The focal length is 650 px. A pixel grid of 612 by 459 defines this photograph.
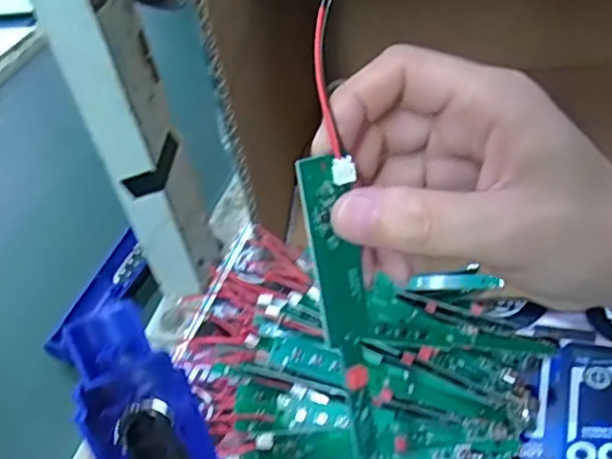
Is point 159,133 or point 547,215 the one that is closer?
point 547,215

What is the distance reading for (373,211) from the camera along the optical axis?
0.712ft

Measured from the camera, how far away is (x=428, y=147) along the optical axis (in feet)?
0.799

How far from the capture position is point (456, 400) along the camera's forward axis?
37.4 cm

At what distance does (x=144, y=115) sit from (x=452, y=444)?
0.277 m

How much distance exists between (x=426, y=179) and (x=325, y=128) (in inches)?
2.17

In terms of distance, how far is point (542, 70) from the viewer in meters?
0.687

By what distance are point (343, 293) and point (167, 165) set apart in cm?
25.2

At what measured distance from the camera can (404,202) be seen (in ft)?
0.706

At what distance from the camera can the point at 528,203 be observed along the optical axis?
0.692 ft

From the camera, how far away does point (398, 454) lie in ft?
1.182

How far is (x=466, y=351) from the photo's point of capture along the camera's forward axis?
0.388 metres

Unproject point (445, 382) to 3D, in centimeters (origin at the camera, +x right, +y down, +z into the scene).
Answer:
(8.3, 9.0, 37.1)

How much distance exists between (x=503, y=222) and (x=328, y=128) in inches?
2.57

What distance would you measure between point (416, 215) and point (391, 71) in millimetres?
50

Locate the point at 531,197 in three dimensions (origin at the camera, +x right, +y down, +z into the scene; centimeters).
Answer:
(7.6, -1.0, 21.1)

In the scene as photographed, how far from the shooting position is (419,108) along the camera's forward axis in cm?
23.1

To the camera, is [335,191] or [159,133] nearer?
[335,191]

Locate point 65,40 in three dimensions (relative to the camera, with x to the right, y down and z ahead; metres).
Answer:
(-0.138, -0.110, 0.389)

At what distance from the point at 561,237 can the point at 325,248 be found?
0.079m
